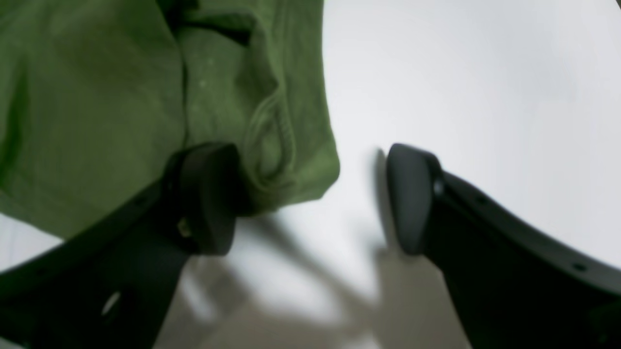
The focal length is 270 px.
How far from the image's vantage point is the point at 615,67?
150 mm
